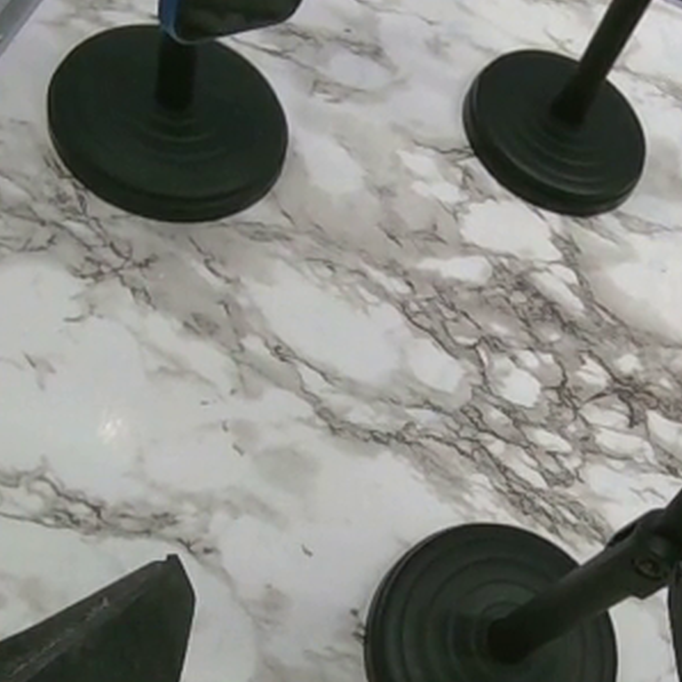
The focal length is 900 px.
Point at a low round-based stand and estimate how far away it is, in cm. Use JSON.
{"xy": [172, 129], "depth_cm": 42.5}
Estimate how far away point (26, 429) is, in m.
0.365
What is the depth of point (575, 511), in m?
0.435
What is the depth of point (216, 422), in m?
0.393
